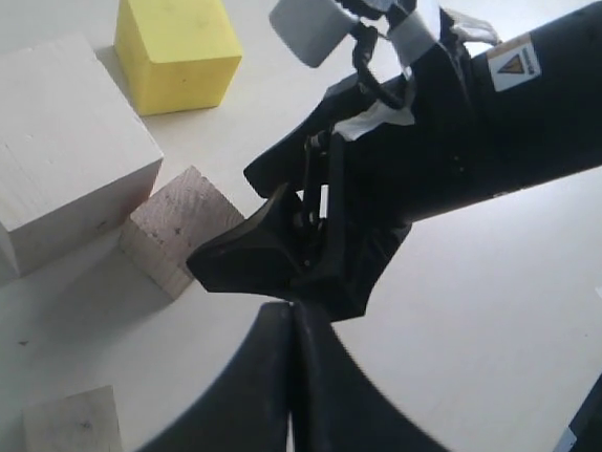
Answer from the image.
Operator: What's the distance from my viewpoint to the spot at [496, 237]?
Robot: 17.3 in
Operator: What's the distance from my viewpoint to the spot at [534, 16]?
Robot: 23.0 in
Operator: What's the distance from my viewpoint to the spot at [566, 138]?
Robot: 6.8 in
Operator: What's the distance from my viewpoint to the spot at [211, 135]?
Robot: 14.4 in
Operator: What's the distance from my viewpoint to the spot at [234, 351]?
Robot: 12.6 in
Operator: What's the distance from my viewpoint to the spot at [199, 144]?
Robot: 14.1 in
